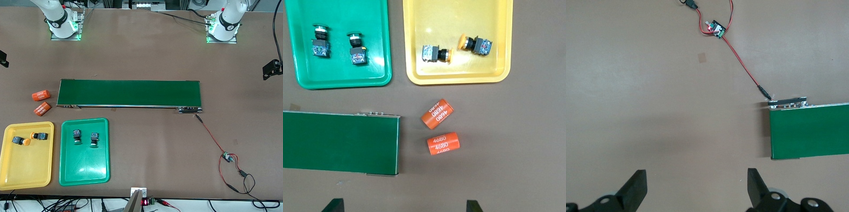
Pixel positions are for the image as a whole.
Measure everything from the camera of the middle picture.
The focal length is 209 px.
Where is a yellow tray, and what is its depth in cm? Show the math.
Pixel: (457, 76)
Endpoints: (405, 42), (511, 42)
Apparent size = 511 - 405 = 106 px
Actual size ≈ 26.6 cm
Depth = focal length × actual size / apparent size = 209 × 26.6 / 106 = 52.4 cm
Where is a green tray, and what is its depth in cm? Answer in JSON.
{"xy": [339, 76], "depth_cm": 56.3}
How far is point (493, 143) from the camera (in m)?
0.590
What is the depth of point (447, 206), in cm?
62.9
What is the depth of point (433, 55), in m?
0.520
